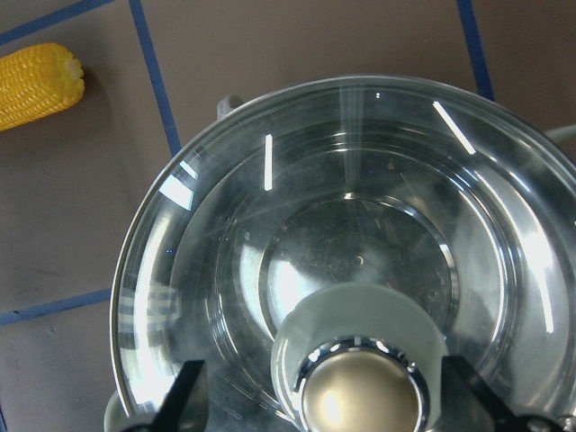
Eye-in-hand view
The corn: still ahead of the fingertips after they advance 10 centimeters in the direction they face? Yes.
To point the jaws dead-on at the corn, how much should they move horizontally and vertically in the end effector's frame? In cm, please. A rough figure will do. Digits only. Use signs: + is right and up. -20, +14
